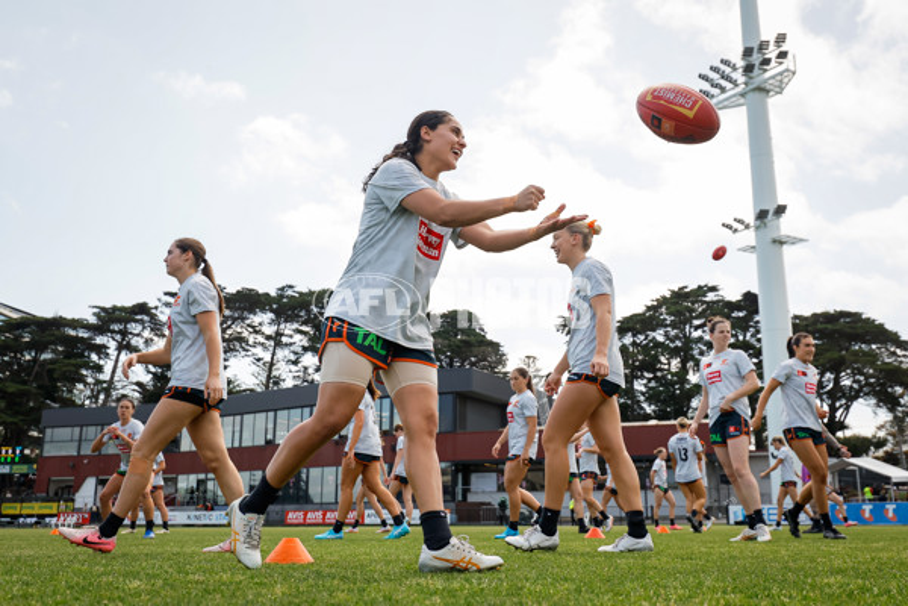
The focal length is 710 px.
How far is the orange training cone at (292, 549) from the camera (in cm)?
464.5
